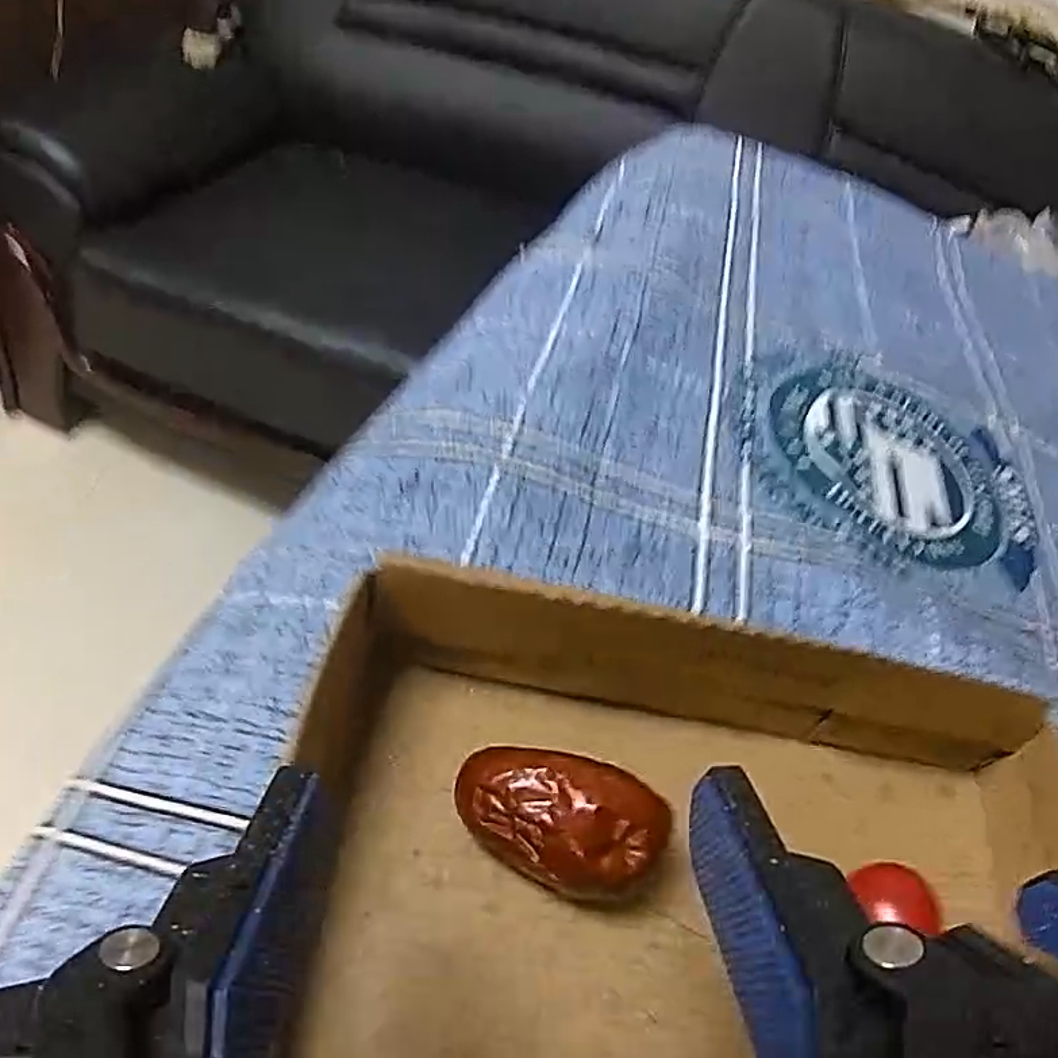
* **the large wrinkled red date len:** 4.6 cm.
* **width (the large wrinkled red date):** 2.9 cm.
